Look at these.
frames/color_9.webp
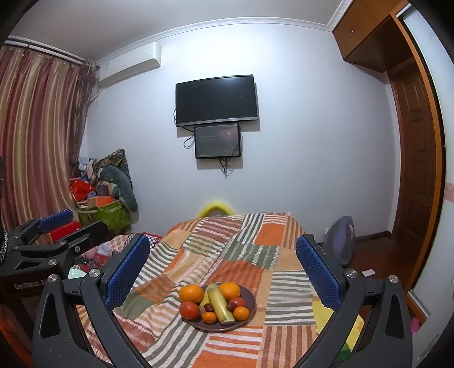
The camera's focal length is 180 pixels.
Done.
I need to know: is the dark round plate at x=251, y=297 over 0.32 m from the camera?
yes
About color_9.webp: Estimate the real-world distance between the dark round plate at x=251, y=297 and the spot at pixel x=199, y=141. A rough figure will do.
1.3 m
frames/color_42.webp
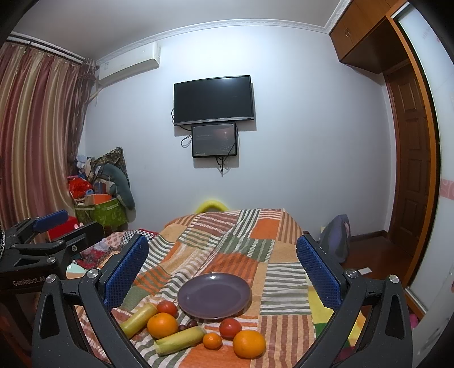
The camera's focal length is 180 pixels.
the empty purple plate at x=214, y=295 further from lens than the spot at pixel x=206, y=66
no
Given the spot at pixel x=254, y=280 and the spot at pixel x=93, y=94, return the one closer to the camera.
the spot at pixel x=254, y=280
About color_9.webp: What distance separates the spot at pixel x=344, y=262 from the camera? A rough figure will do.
1.2 m
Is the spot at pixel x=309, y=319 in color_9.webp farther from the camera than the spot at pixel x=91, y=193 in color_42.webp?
no
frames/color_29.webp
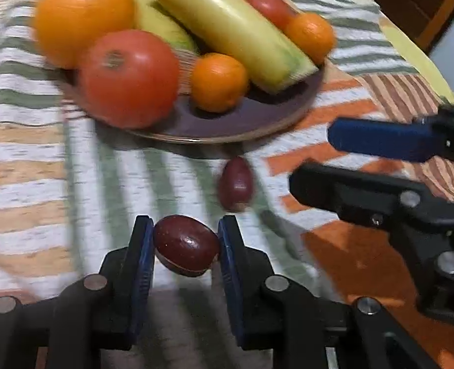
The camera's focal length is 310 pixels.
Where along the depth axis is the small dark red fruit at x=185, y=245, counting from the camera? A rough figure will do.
0.1 m
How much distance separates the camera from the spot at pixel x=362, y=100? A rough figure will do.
0.2 m
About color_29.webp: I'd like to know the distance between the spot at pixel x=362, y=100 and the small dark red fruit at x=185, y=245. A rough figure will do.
0.2 m
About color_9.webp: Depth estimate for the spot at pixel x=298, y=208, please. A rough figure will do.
1.5 m
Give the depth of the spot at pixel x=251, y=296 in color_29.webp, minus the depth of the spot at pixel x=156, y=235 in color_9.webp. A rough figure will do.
-1.0 m
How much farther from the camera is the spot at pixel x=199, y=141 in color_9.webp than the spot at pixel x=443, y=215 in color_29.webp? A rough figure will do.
1.4 m
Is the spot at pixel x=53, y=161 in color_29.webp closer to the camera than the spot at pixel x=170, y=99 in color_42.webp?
yes
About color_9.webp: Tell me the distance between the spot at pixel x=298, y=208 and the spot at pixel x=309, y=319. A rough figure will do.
1.3 m
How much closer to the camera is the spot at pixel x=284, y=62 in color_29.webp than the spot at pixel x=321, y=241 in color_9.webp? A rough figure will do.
1.4 m
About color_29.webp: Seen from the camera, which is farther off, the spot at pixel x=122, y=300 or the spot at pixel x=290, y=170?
the spot at pixel x=290, y=170
